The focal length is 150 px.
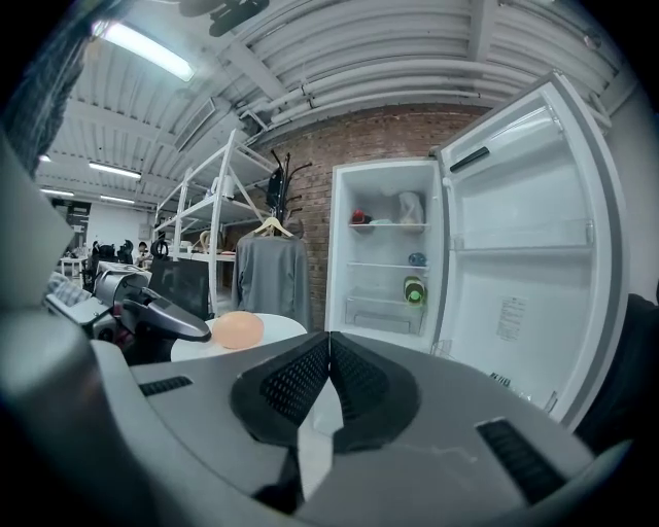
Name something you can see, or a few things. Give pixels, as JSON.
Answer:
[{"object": "door sticker", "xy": [512, 318]}]

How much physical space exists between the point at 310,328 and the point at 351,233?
58.4 cm

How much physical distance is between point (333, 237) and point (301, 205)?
2.921 ft

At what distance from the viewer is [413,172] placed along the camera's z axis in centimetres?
58.8

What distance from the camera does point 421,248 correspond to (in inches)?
35.53

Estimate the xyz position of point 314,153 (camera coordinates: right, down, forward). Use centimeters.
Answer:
(-16.4, -105.2, 137.0)

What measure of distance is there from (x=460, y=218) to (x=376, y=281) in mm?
691

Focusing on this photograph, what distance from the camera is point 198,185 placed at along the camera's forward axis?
1.367 meters

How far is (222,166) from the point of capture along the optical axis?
88.8 cm

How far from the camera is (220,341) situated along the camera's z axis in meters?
0.139

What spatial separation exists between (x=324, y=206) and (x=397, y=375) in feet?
4.466

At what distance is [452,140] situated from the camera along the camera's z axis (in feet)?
1.197

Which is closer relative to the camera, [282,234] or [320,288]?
[282,234]

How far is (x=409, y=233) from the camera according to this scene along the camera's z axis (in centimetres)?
93.1

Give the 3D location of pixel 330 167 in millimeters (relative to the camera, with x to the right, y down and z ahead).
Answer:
(-10, -844, 1298)

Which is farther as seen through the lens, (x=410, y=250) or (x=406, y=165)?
(x=410, y=250)

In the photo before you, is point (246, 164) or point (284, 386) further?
point (246, 164)

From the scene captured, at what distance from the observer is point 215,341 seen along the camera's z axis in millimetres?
144
